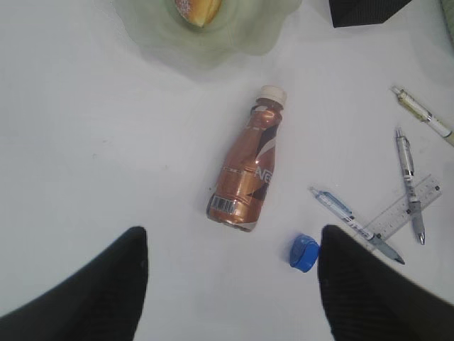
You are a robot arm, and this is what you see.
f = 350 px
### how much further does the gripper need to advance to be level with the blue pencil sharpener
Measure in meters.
0.22m

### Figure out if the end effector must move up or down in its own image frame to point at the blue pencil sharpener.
Down

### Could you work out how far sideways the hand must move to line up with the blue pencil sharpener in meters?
0.08m to the right

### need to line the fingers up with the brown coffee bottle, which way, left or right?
Right

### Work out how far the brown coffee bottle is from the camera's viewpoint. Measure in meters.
0.36m

